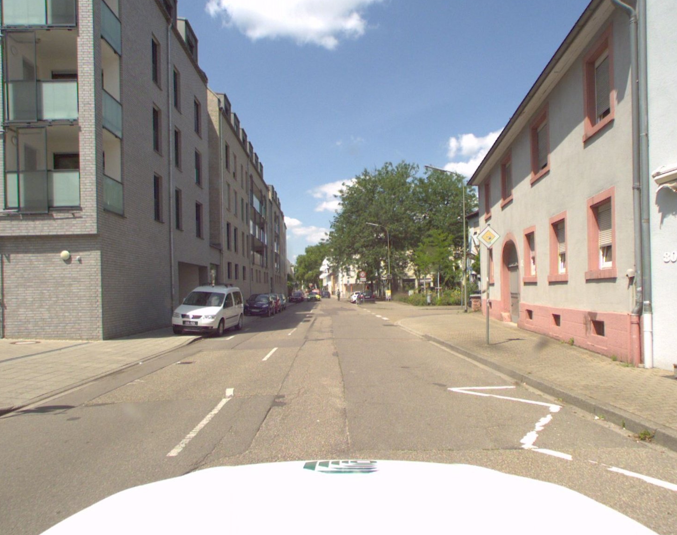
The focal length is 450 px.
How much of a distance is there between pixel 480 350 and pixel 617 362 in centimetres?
287

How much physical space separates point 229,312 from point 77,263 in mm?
5403

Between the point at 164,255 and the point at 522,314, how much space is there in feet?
48.1

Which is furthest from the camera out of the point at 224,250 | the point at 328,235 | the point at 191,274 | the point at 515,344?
the point at 328,235

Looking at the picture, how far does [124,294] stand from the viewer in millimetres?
15734

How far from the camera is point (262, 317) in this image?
2921 centimetres

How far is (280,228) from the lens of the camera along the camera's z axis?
6964 centimetres

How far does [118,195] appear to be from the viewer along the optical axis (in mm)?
15610

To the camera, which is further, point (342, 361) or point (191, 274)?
point (191, 274)

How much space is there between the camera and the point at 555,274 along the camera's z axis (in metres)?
12.4

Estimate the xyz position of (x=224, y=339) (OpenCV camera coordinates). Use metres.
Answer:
(-3.95, 2.46, 15.47)

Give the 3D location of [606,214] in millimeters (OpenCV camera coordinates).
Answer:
(5558, -1082, 9534)

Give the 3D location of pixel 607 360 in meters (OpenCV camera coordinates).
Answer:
(4.99, 1.71, 8.38)

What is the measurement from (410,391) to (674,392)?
134 inches

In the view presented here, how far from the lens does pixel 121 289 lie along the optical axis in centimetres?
1531

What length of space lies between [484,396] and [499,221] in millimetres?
13687

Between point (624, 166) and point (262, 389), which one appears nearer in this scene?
point (262, 389)

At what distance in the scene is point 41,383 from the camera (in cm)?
799

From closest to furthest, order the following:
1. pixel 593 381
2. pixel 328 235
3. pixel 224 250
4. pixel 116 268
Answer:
1. pixel 593 381
2. pixel 116 268
3. pixel 224 250
4. pixel 328 235

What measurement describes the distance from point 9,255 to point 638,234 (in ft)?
54.2

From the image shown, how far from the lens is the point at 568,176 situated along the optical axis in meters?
11.1

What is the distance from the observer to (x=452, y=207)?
5329cm
